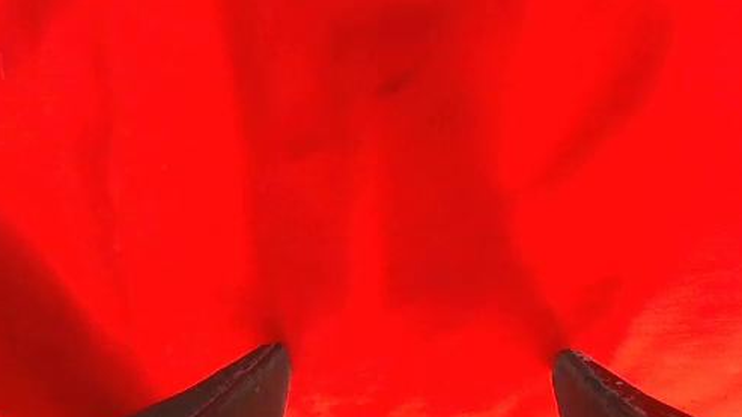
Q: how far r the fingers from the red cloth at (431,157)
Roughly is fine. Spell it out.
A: five centimetres
